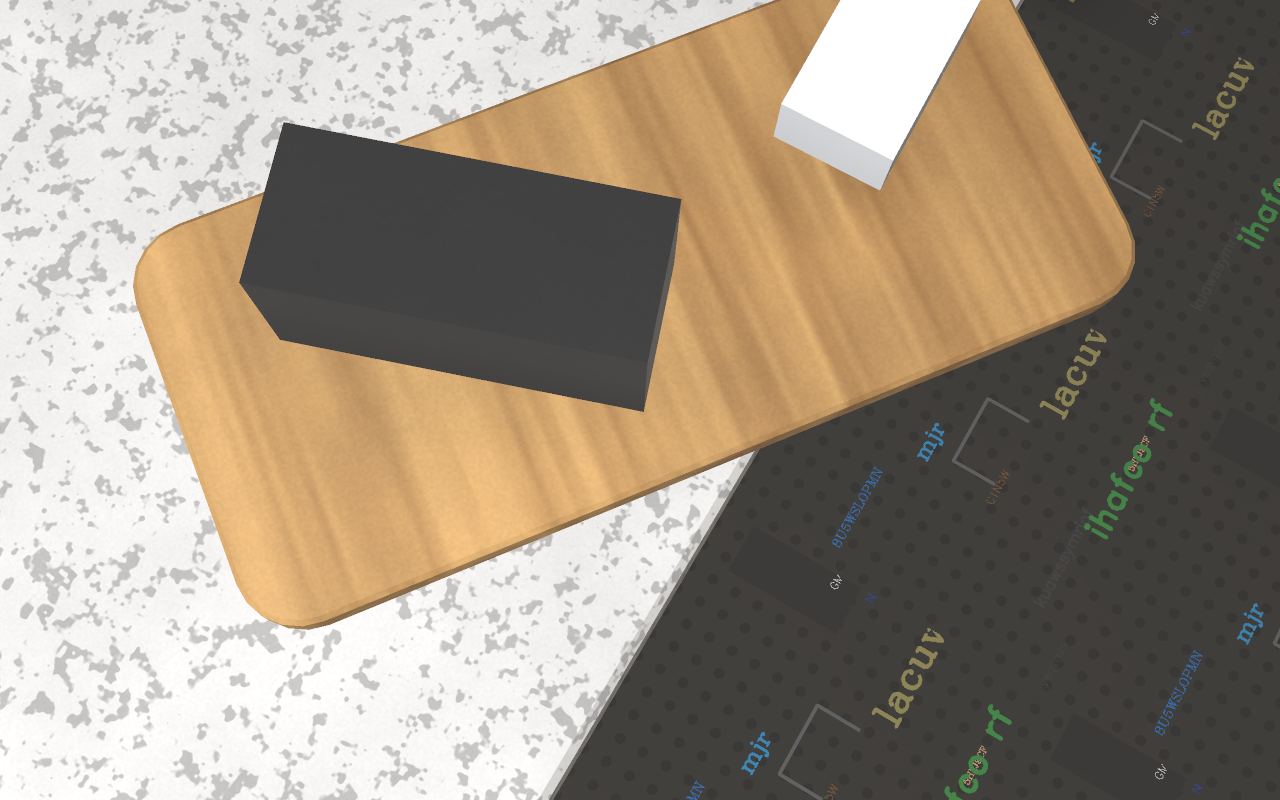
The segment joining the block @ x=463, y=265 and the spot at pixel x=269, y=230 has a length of 3.4 centimetres.
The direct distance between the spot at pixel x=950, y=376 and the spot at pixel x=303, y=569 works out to 95.4 centimetres.
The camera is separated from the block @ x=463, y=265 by 27.2 centimetres.
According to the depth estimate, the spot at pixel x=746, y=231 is 31.0 centimetres from the camera.
